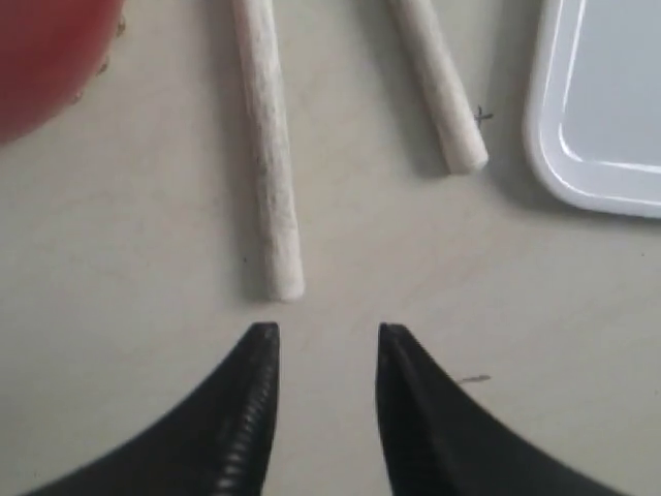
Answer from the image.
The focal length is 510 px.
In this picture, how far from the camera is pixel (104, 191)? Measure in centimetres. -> 18.6 cm.
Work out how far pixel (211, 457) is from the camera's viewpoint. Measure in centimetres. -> 6.6 cm.
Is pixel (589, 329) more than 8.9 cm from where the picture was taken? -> Yes.
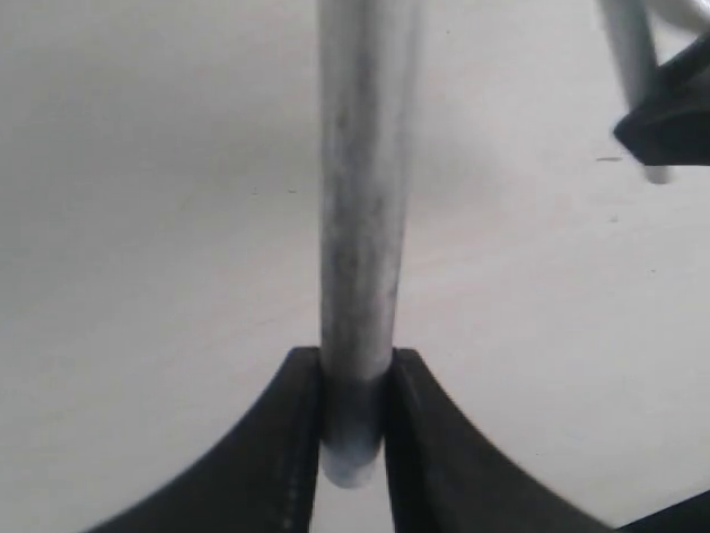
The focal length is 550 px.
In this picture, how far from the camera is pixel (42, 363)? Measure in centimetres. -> 25.8 cm.
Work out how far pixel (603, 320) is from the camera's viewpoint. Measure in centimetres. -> 30.5 cm.
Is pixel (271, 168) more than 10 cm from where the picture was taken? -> Yes.
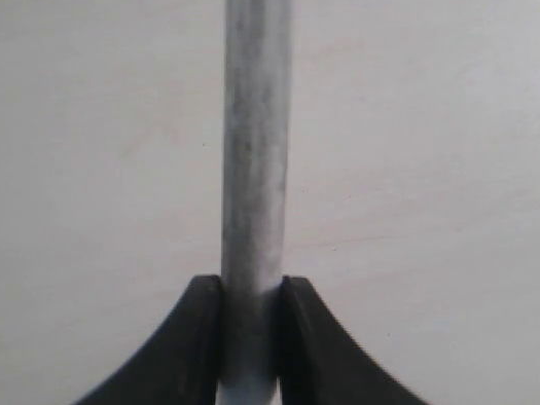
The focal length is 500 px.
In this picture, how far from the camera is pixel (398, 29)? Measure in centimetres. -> 22.7 cm.
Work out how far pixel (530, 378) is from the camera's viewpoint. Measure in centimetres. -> 27.9 cm.
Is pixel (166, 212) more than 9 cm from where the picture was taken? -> Yes.
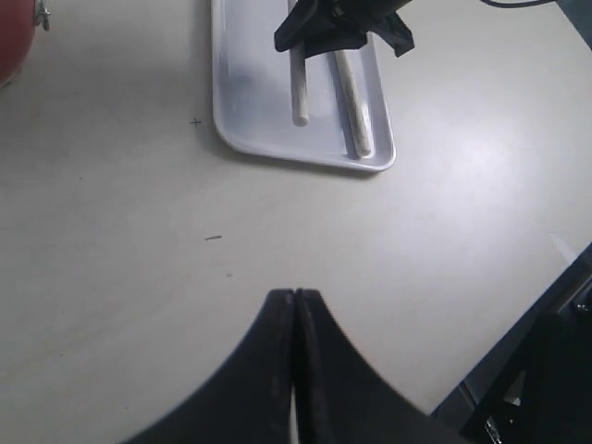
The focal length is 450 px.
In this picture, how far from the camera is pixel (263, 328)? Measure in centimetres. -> 9.3 cm.
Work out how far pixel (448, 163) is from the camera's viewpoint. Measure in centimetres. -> 51.5 cm.
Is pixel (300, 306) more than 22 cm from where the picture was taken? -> No.
